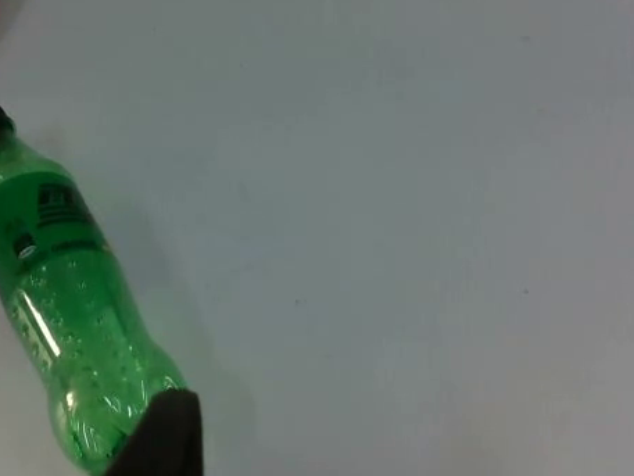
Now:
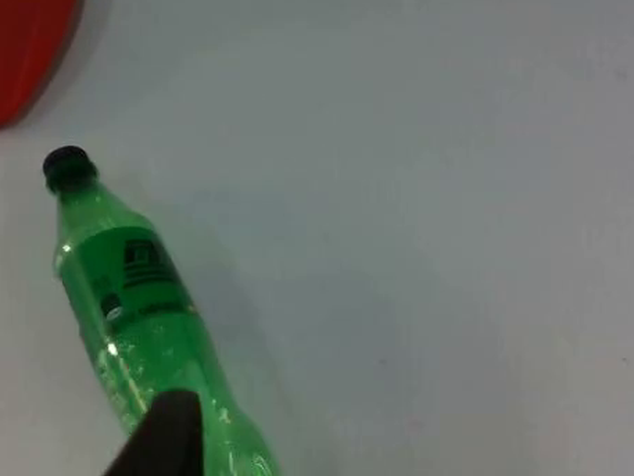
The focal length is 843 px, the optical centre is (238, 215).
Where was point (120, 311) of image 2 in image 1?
[32, 249]
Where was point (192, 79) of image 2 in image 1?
[113, 46]
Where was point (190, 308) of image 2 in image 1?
[104, 248]
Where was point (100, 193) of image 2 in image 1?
[14, 144]
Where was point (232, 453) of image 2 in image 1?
[144, 379]
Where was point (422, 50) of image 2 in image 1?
[339, 19]
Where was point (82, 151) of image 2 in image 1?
out of view
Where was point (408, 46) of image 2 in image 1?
[326, 15]
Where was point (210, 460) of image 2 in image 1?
[121, 386]
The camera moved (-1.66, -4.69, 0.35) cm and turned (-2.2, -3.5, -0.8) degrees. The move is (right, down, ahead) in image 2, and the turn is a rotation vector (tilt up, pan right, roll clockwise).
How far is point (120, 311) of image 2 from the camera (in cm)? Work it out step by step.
Same point in image 1: (32, 249)
Lens distortion: small
Without the rotation = (32, 249) rotated by (2.2, 3.5, 0.8) degrees = (86, 214)
Shift in y = 214 − 311 = -97 px
Pixels from centre = 214 − 215 = -1 px
Depth = (focal length × move down − pixels from centre × move ahead) / shift = (843 × (-4.69) − (-1) × 0.35) / (-97) = (-3953.67 − (-0.35)) / (-97) = -3953.32 / (-97) = 40.8 cm
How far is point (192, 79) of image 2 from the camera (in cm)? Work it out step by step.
Same point in image 1: (113, 46)
Lens distortion: small
Without the rotation = (113, 46) rotated by (2.2, 3.5, 0.8) degrees = (167, 12)
Shift in y = 12 − 79 = -67 px
Pixels from centre = 12 − 215 = -203 px
Depth = (focal length × move down − pixels from centre × move ahead) / shift = (843 × (-4.69) − (-203) × 0.35) / (-67) = (-3953.67 − (-71.05)) / (-67) = -3882.62 / (-67) = 57.9 cm
